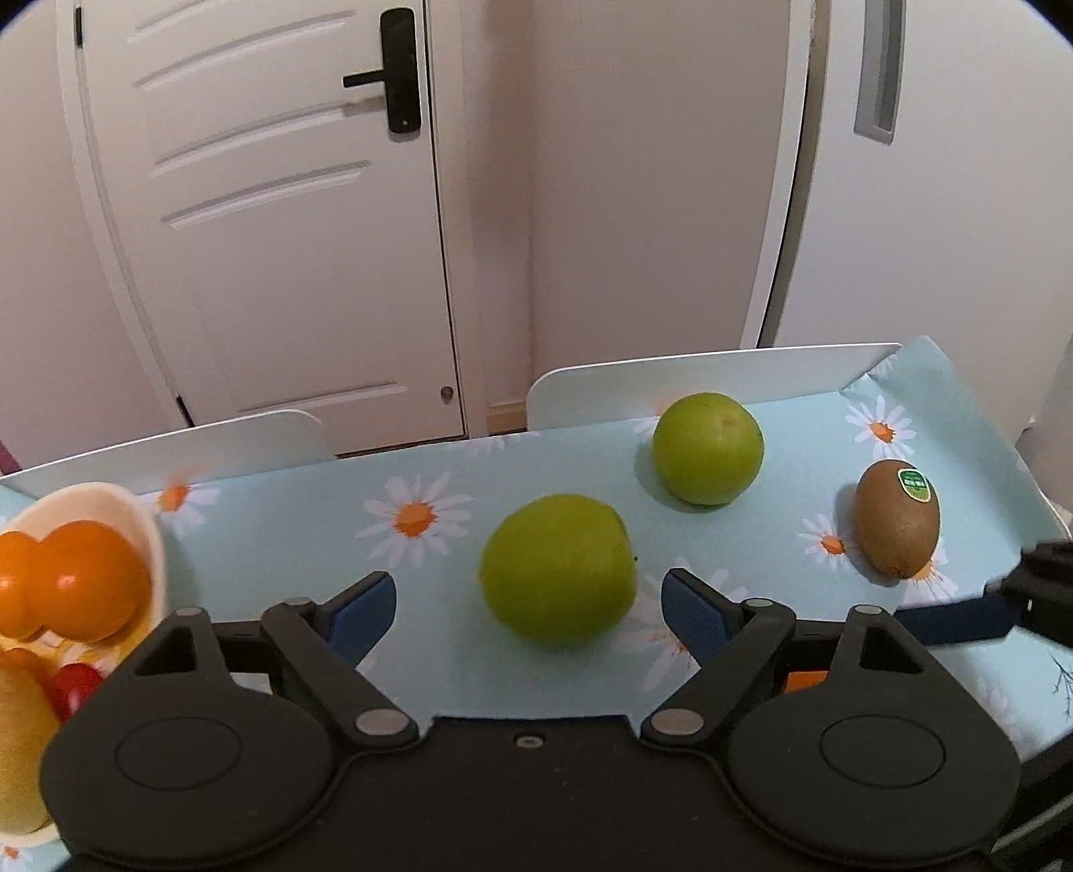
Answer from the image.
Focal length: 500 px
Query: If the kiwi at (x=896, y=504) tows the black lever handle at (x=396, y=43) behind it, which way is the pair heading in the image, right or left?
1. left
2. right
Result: 2
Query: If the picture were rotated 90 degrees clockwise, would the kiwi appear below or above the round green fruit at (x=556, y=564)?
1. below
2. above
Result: 1
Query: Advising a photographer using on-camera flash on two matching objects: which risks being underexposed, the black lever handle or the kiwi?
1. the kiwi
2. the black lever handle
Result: 2
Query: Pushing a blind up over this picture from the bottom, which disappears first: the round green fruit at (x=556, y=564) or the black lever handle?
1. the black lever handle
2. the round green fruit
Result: 2
